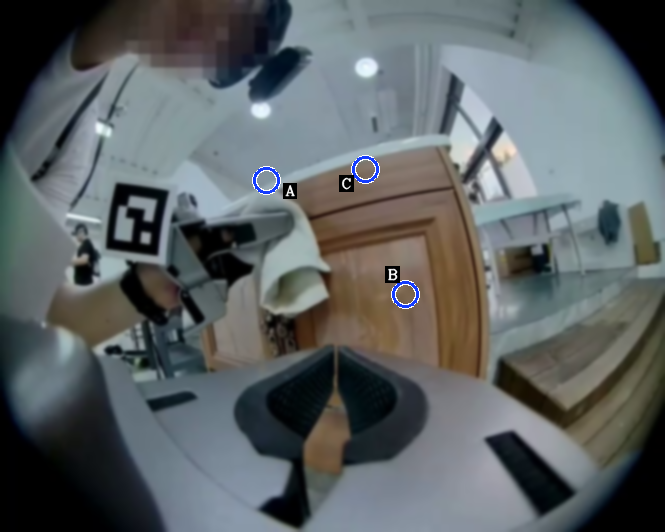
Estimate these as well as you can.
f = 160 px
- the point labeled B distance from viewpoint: 185 millimetres
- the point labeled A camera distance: 7202 millimetres
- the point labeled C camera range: 198 millimetres
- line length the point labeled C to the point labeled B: 179 millimetres
